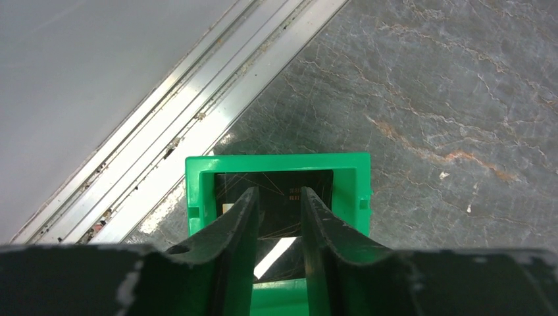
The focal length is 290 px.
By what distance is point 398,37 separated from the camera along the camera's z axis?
26.2 centimetres

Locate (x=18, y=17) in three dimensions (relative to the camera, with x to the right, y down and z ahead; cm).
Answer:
(-22.3, -12.0, 23.9)

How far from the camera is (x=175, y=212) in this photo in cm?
25.5

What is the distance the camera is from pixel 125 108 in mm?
255

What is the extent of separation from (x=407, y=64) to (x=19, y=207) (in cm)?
37.6

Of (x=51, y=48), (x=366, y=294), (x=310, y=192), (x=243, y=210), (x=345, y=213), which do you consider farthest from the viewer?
(x=51, y=48)

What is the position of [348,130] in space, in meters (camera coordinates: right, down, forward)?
(0.060, -0.027, 0.265)

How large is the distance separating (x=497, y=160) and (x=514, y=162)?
0.02 m

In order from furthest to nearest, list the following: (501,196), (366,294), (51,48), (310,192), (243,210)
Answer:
1. (501,196)
2. (51,48)
3. (310,192)
4. (243,210)
5. (366,294)

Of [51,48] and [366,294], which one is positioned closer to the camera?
[366,294]

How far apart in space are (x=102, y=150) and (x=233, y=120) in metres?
0.12

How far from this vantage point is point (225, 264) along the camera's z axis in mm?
68

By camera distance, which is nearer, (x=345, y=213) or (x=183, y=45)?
(x=345, y=213)

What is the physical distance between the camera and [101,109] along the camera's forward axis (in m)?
0.25

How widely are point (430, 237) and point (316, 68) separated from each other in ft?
0.67

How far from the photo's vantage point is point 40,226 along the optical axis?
0.26 metres

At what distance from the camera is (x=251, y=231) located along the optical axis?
116 mm

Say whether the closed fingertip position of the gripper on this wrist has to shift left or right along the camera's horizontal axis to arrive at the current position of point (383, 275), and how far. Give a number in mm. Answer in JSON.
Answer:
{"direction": "right", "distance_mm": 17}

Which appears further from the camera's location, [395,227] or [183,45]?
[395,227]

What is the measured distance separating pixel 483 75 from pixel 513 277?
0.31 metres

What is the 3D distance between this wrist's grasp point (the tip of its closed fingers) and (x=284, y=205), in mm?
83

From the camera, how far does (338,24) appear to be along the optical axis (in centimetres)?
25.4

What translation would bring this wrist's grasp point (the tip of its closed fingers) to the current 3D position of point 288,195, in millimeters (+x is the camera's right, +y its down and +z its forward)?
(6, 11, 80)

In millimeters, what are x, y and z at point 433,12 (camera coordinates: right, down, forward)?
(141, -137, 264)

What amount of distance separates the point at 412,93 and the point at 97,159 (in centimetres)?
29.8

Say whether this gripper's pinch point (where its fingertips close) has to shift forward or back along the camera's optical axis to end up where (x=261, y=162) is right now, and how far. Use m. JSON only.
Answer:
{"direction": "forward", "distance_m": 0.031}

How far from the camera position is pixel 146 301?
0.120ft
